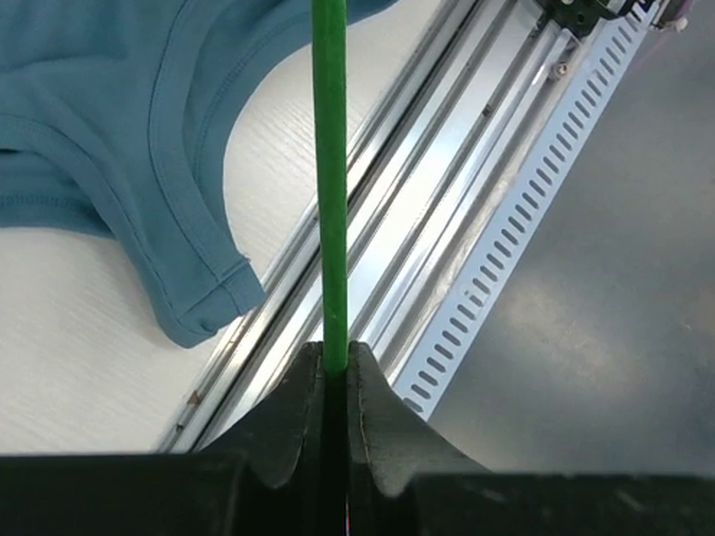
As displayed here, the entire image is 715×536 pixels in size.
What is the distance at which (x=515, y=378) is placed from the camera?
0.43 metres

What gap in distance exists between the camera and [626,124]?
0.47 meters

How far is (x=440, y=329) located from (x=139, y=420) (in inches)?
8.23

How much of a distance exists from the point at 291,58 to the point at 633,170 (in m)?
0.30

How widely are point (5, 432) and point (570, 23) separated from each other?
0.47 metres

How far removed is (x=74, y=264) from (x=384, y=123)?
213 millimetres

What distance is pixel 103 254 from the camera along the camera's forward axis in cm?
31.0

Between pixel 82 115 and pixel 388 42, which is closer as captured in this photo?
pixel 82 115

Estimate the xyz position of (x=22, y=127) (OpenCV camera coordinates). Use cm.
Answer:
(-16.4, -6.9, 26.8)

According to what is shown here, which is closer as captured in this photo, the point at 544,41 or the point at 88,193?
the point at 88,193

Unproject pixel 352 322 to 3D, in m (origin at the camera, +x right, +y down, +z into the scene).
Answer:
(-0.004, 0.036, 0.377)

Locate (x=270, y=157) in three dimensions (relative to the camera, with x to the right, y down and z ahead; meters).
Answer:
(-0.054, -0.068, 0.349)

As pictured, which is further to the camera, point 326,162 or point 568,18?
point 568,18

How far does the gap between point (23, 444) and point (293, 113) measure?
24.8 cm

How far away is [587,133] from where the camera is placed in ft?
1.48

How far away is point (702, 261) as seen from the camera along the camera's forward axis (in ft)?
1.68

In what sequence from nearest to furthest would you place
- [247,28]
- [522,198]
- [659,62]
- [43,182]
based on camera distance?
1. [43,182]
2. [247,28]
3. [522,198]
4. [659,62]

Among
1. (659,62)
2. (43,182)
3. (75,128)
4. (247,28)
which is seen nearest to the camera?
(75,128)

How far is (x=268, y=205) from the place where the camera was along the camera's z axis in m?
0.35

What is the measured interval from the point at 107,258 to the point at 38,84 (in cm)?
9.7

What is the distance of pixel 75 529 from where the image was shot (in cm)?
3.0

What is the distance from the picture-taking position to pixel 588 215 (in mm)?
455

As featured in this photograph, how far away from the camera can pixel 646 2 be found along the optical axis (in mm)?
471
